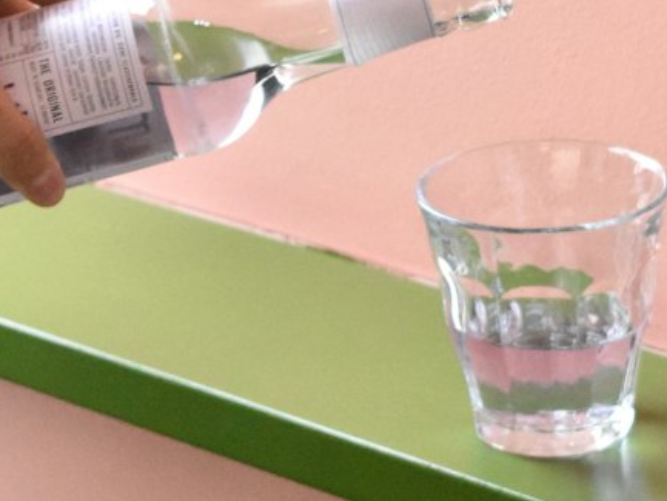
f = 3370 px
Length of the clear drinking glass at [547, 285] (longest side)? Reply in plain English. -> The true length of the clear drinking glass at [547, 285], not its pixel size, is 10.5 centimetres.
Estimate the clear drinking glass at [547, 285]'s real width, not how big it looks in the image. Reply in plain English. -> The breadth of the clear drinking glass at [547, 285] is about 6.9 centimetres.
